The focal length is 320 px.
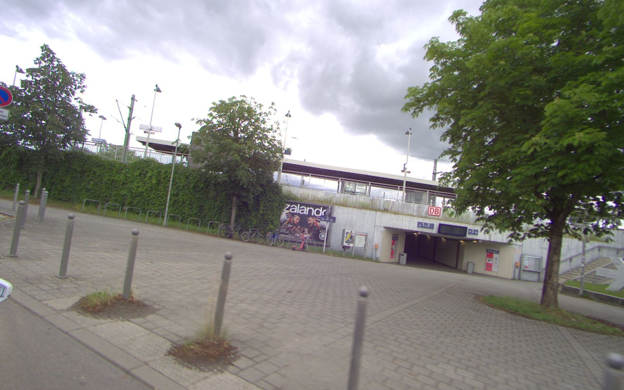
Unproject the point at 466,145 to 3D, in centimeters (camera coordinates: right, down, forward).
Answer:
(483, -178, 1010)

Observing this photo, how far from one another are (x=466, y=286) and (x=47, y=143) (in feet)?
83.2

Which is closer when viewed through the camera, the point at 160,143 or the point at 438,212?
the point at 438,212

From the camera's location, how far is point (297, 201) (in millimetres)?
23281

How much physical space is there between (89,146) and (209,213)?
32.2ft

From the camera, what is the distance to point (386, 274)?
13.4 metres

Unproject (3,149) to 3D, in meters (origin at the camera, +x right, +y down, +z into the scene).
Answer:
(-19.61, -3.31, 20.30)

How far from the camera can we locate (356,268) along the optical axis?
13.5 m

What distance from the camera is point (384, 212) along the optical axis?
2383cm

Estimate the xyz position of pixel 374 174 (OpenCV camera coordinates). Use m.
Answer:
(7.13, -3.23, 37.16)

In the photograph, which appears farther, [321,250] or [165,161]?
[165,161]

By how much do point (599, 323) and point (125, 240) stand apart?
44.2 ft

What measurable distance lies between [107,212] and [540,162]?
23.2 meters

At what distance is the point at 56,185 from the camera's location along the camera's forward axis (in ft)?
72.3

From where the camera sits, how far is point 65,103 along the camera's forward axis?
67.1ft

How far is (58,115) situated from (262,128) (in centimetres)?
1395

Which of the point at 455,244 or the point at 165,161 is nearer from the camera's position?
the point at 165,161

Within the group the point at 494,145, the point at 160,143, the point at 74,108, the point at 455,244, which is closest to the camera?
the point at 494,145

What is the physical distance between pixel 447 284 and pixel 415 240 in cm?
2448

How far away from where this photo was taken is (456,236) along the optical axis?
2382cm

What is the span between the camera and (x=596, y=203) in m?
8.96

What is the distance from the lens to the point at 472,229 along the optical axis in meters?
23.9

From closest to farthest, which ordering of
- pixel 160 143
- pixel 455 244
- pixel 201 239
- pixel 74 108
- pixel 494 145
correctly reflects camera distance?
pixel 494 145
pixel 201 239
pixel 74 108
pixel 455 244
pixel 160 143
